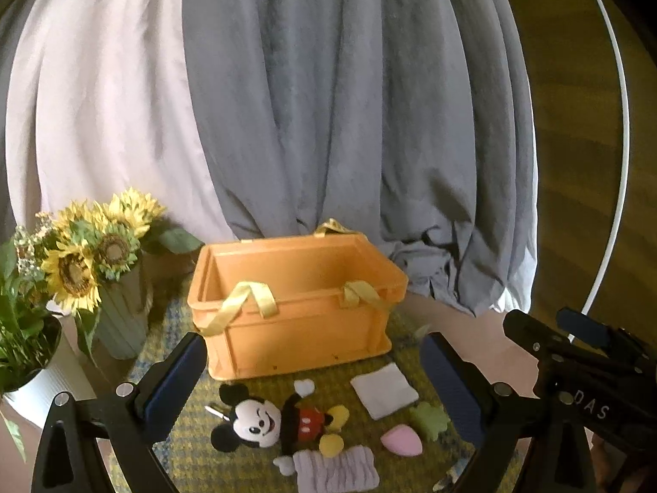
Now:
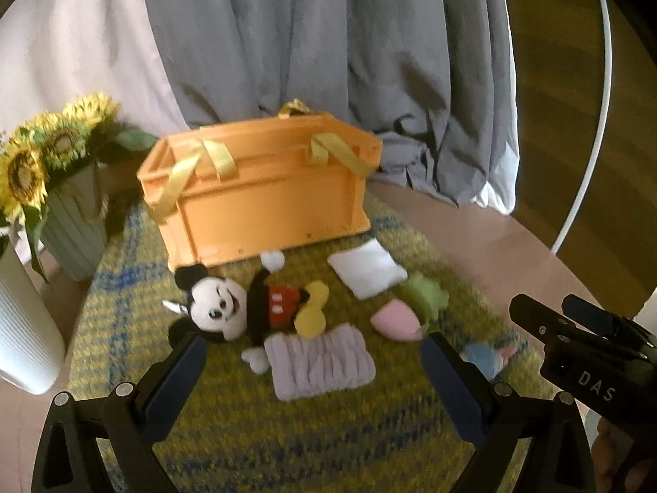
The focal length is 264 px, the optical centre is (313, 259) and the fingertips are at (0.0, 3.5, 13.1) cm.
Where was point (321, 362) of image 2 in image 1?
[337, 475]
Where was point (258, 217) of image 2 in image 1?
[293, 344]
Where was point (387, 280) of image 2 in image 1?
[399, 402]
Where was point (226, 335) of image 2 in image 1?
[262, 445]
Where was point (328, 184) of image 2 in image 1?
[357, 318]
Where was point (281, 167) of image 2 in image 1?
[317, 309]
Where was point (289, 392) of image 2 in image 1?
out of view
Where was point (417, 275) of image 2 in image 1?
[424, 405]
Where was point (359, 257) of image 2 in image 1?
[378, 379]
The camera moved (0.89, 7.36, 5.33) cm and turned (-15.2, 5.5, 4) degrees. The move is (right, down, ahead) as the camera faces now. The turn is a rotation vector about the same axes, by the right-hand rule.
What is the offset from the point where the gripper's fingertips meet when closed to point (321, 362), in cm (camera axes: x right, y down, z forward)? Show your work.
Match in image 1: (337, 475)
Lens distortion: too large to triangulate
Estimated depth ≈ 19.1 cm
Right of the camera ≈ 0.6 cm
Down from the camera ≈ 7.9 cm
From the fingertips = (right, down, depth) - fingertips = (0.6, 7.9, 19.1) - (0.0, 3.5, 13.1) = (0.6, 4.4, 6.0) cm
Between the fingers? no
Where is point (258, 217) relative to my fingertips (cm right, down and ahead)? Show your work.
Match in image 1: (293, 344)
Lens distortion: too large to triangulate
Estimated depth ≈ 30.9 cm
Right of the camera = (x - centre x) × depth / focal length = (258 - 313) × 30.9 / 264 = -6.4 cm
Down from the camera = (y - centre y) × depth / focal length = (217 - 259) × 30.9 / 264 = -4.9 cm
From the fingertips = (right, down, depth) - fingertips = (-6.4, -4.9, 30.9) - (0.0, 3.5, 13.1) = (-6.4, -8.4, 17.8) cm
Between the fingers? no
